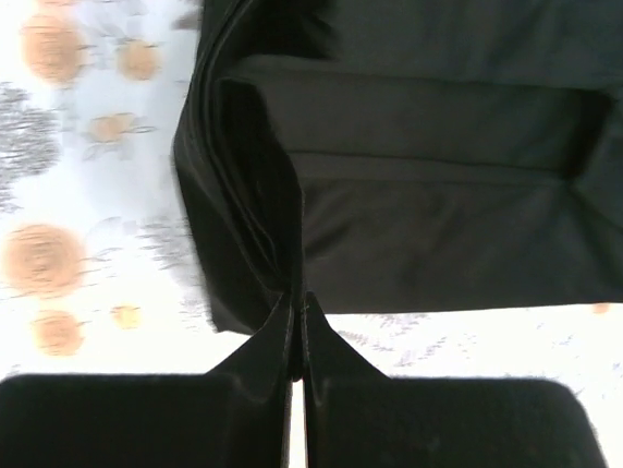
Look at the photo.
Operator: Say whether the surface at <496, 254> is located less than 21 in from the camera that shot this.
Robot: yes
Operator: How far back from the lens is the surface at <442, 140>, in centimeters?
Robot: Approximately 28.0 cm.
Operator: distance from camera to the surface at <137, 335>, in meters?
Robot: Depth: 0.244 m.
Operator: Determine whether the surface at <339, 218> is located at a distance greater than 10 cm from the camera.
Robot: yes
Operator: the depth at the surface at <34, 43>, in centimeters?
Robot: Maybe 20.1 cm.
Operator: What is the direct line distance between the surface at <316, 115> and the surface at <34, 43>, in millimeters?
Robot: Close to 145 mm.
